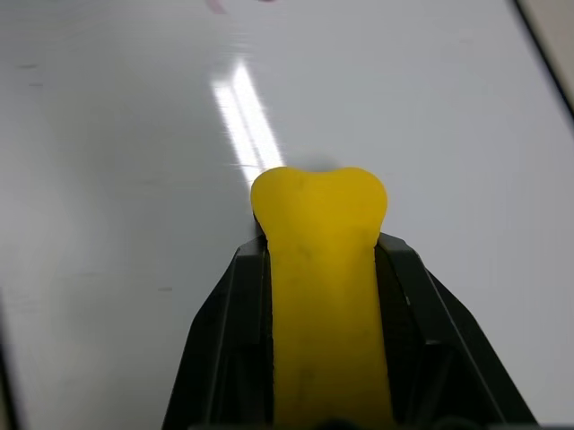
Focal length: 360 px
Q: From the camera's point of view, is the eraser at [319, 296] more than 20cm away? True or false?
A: False
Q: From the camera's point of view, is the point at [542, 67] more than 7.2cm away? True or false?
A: True
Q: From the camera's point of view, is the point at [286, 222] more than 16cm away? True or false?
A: False
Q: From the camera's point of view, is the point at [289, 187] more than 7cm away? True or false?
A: True
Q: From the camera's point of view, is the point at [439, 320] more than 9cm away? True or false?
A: False
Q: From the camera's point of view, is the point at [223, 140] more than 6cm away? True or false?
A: True
